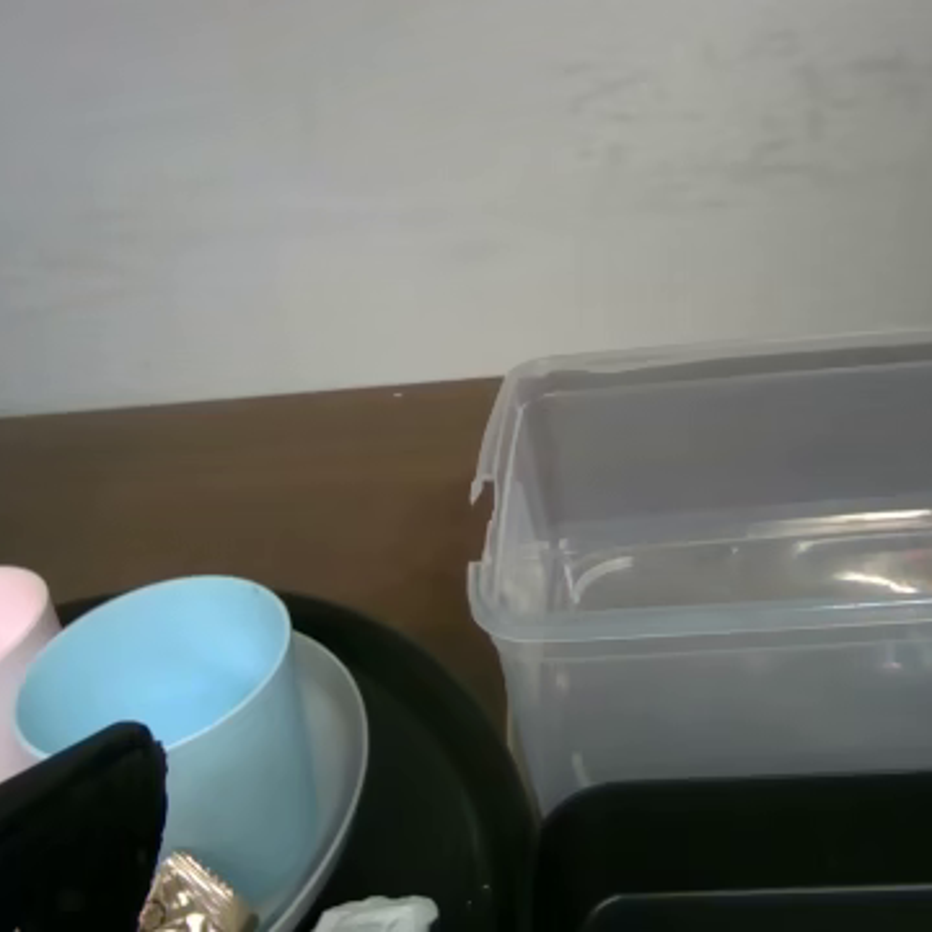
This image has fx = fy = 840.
Please tell me how far I should go up or down in the gripper's own frame to center on the gold-brown wrapper.
A: up: 5.2 inches B: down: 5.2 inches
Answer: B
tcp to the gold-brown wrapper along the approach axis, how far
A: 7.7 inches B: 1.6 inches C: 3.5 inches D: 0.7 inches
Answer: C
Camera view: the gold-brown wrapper left or right of the gripper?
A: right B: left
Answer: B
